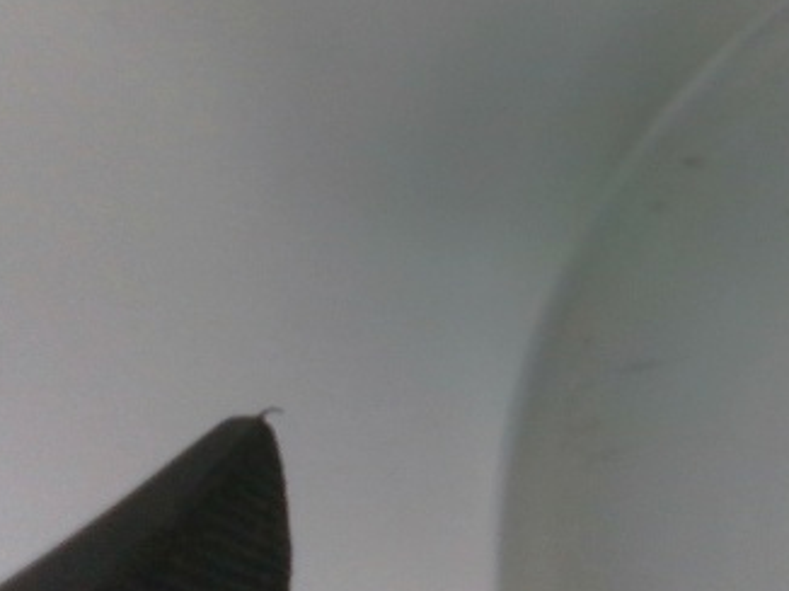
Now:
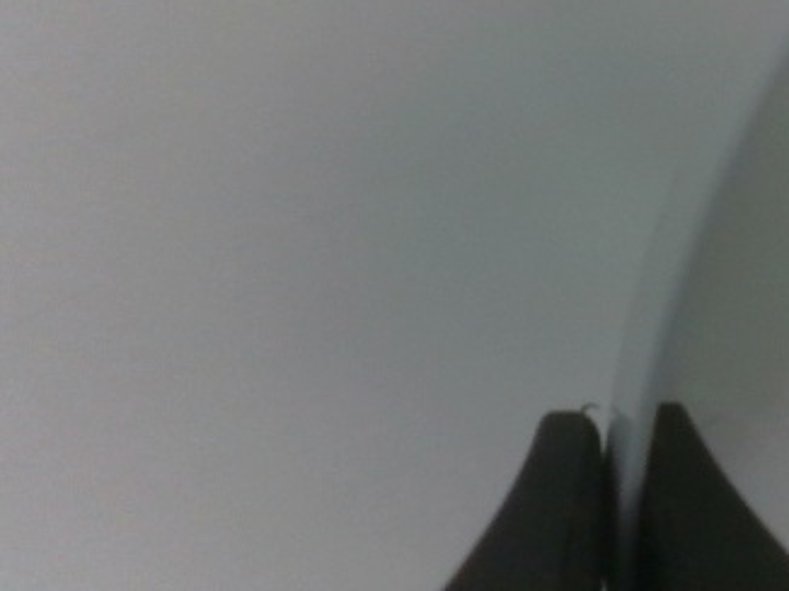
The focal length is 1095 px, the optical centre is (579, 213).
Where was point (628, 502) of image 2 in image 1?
on the gripper
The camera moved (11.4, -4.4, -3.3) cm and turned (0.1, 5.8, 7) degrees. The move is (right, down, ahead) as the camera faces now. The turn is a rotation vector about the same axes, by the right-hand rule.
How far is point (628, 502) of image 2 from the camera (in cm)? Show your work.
Same point in image 1: it moves with the camera, so can't triangulate
Estimated depth: about 10.8 cm
